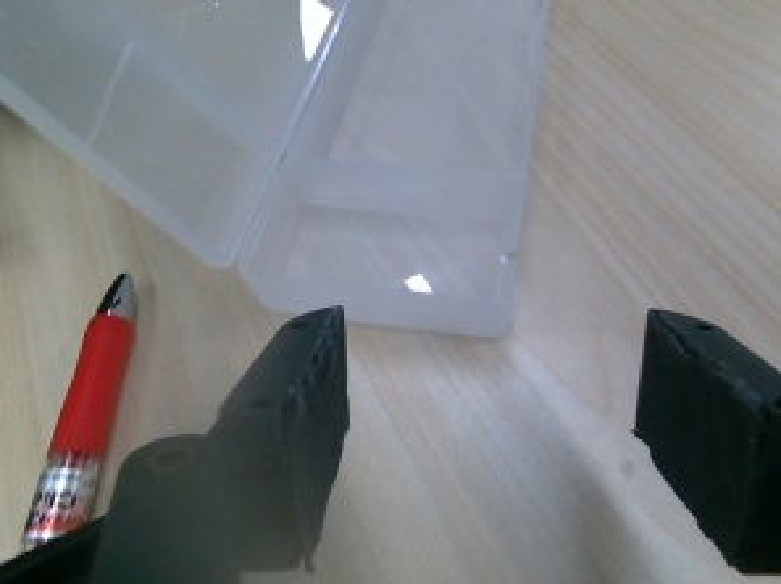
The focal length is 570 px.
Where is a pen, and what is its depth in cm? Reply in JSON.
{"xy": [59, 514], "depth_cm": 12.9}
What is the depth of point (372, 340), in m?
0.159
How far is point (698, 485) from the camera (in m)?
0.084
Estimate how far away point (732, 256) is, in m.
0.164
